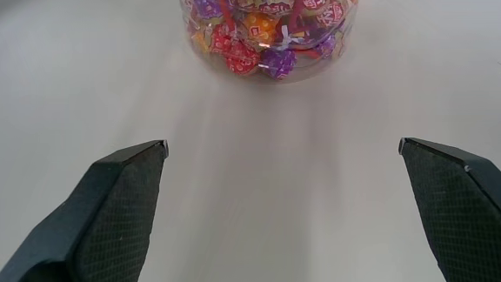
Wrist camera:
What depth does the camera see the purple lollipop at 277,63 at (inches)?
8.4 inches.

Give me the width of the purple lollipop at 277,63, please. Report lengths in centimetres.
2.1 centimetres.

